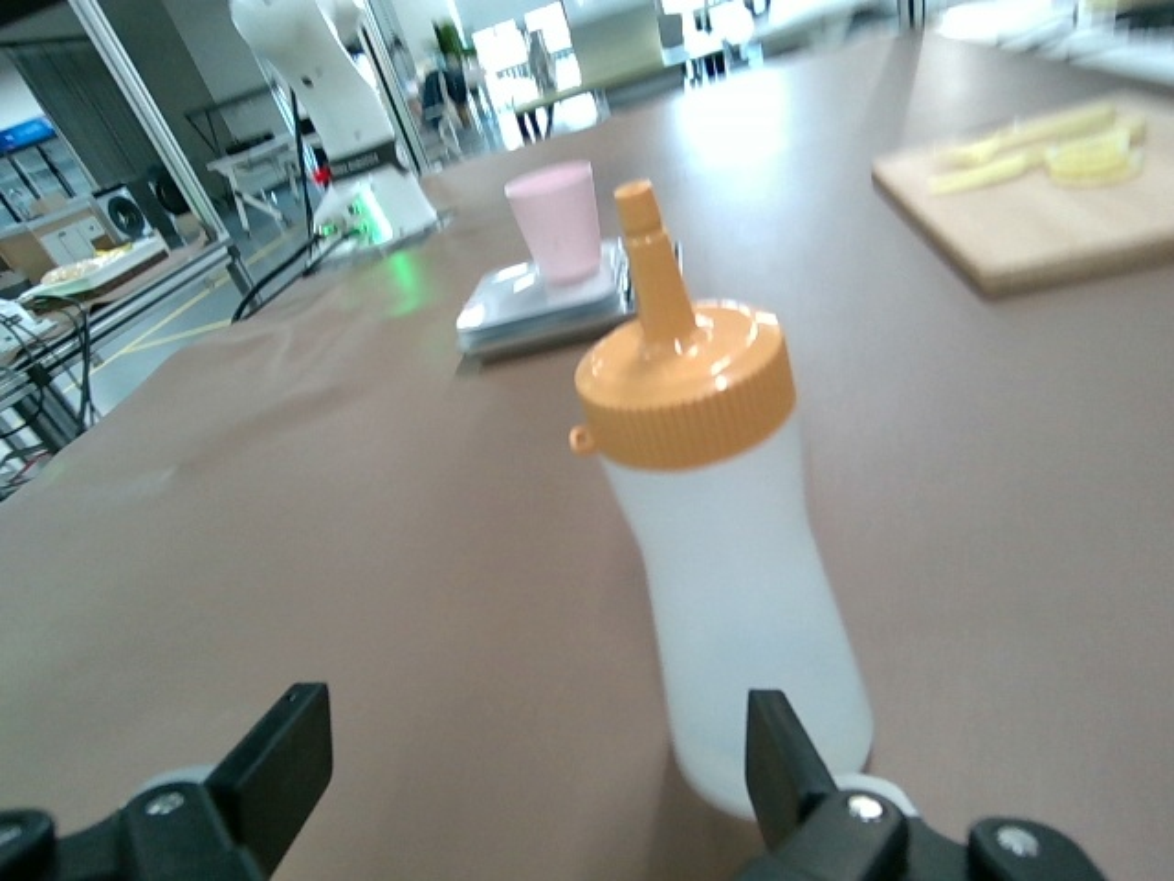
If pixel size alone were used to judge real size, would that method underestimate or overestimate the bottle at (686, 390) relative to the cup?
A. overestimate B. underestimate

A

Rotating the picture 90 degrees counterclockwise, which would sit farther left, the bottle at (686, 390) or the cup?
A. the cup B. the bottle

A

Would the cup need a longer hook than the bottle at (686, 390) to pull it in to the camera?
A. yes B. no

A

